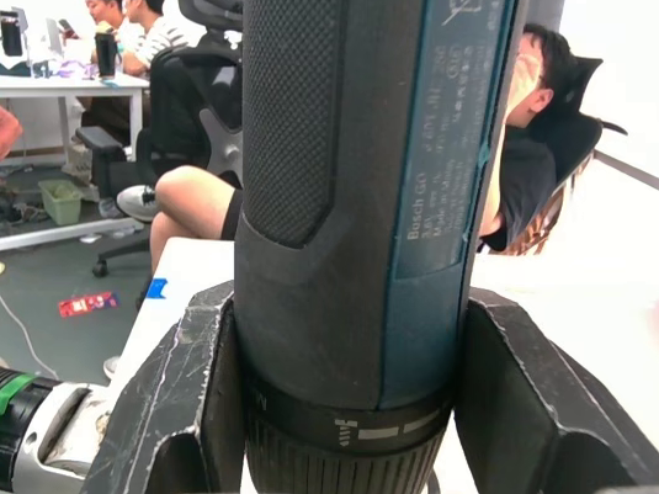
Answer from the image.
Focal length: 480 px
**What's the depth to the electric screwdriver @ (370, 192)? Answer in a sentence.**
From where the picture was taken, the electric screwdriver @ (370, 192) is about 2.3 inches away.

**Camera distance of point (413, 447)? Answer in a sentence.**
The distance from the camera to point (413, 447) is 3.0 inches.

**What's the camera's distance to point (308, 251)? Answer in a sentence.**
In this image, the depth of point (308, 251) is roughly 2.4 inches.

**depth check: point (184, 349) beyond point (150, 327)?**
No

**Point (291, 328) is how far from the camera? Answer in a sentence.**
The photo places point (291, 328) at a depth of 2.6 inches.

